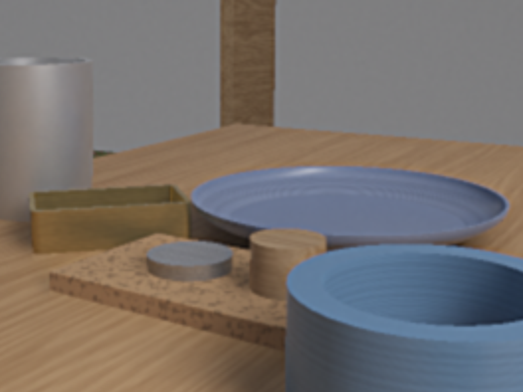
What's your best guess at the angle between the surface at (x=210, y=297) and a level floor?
1°
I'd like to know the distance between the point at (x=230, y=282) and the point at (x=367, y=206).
20 cm
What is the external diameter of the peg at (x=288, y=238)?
4 cm
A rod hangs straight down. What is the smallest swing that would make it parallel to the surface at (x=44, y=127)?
2°
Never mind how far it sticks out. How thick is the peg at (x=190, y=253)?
4 cm
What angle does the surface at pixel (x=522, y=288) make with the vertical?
0°
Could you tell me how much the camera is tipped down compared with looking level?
13°
